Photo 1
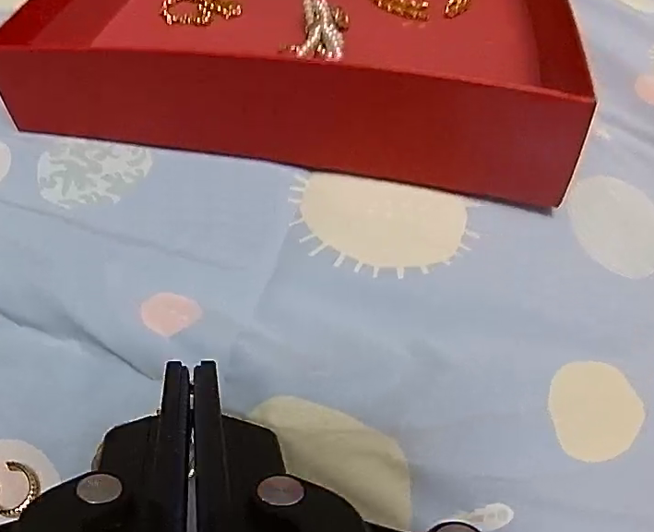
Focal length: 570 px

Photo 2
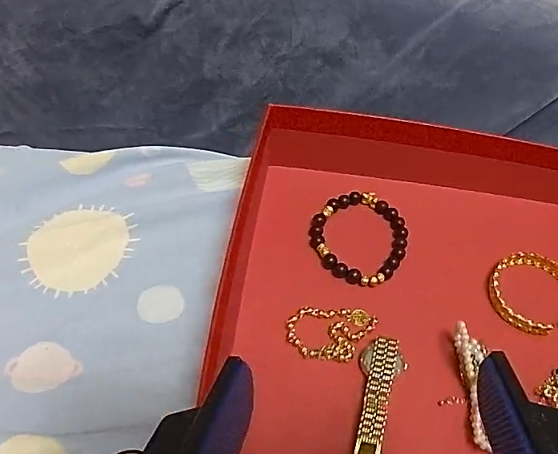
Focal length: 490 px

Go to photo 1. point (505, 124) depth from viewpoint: 17 cm
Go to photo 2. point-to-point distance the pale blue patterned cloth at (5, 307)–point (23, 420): 7 cm
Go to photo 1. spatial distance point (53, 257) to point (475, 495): 16 cm
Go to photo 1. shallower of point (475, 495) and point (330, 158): Point (475, 495)
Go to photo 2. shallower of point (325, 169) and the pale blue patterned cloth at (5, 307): The pale blue patterned cloth at (5, 307)
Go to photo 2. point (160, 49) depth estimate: 70 cm
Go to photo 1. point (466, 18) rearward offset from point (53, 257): 10 cm
